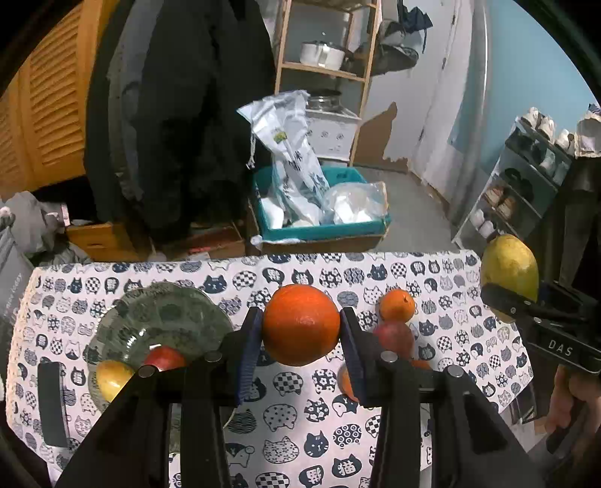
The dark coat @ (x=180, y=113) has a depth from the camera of 36 cm.
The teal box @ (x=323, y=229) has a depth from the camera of 54 cm.
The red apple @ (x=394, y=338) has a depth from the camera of 29 cm.
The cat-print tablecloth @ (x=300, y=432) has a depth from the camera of 22 cm.
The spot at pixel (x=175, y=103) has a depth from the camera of 34 cm.
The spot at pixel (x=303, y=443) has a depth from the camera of 21 cm.
